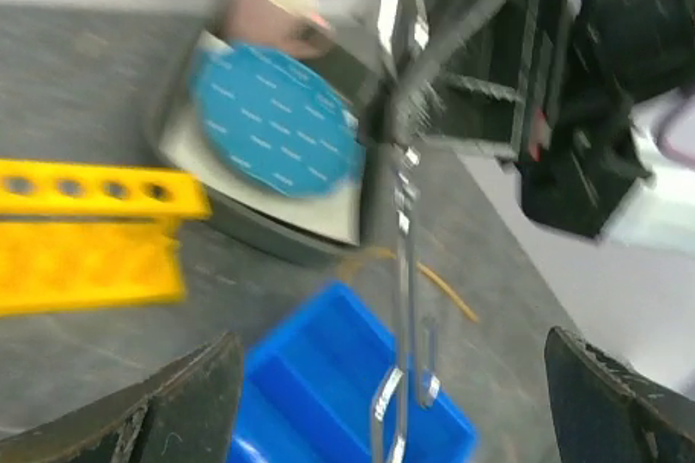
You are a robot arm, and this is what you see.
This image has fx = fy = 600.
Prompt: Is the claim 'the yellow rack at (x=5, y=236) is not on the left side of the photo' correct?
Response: no

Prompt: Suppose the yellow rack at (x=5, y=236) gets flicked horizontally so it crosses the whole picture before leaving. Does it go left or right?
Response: right

